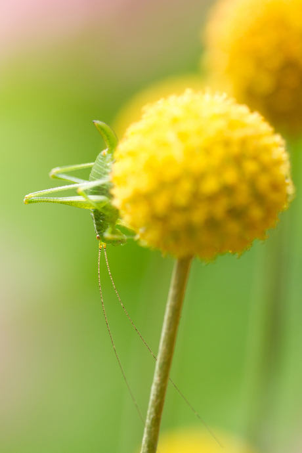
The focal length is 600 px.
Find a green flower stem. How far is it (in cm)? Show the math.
Position in the image: (165, 354)
Edge pixels: (147, 452), (182, 258)
Apparent size = √((182 - 147)² + (452 - 258)²) = 197 px
Actual size ≈ 2.7 cm
Depth = focal length × actual size / apparent size = 600 × 2.7 / 197 = 8.2 cm
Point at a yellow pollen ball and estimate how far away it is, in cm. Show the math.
Position in the image: (200, 176)
Edge pixels: (112, 173), (291, 180)
Apparent size = √((291 - 112)² + (180 - 173)²) = 179 px
Actual size ≈ 2.5 cm
Depth = focal length × actual size / apparent size = 600 × 2.5 / 179 = 8.4 cm
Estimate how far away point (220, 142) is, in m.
0.083
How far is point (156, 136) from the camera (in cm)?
8.4
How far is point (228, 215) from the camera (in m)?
0.084
